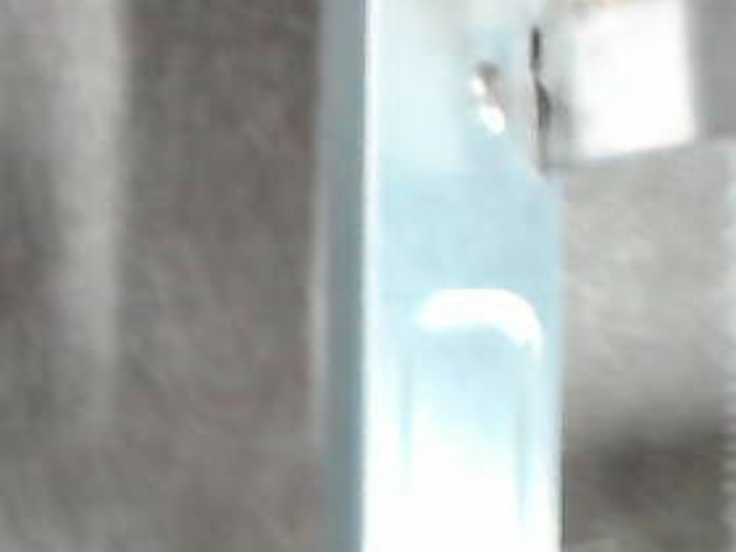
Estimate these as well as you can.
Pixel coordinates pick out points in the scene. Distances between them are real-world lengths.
Query: How far apart, point to point, are the spot at pixel <724, 490> and the spot at pixel <19, 542>?
Result: 15.0 centimeters
Query: From this vantage point, how far off is the spot at pixel <456, 3>?
Result: 11.7 centimeters
Query: If I'm looking through this camera, how far away is the spot at pixel <724, 490>?
Result: 23.9 centimeters
Query: i need the depth for the spot at pixel <19, 542>
Result: 13.9 centimeters
Query: Checking: how far is the spot at pixel <264, 440> from the spot at pixel <584, 88>?
Result: 6.6 centimeters
Query: Between the spot at pixel <445, 40> and the spot at pixel <264, 440>, which is further from where the shot was taken?
Result: the spot at pixel <264, 440>
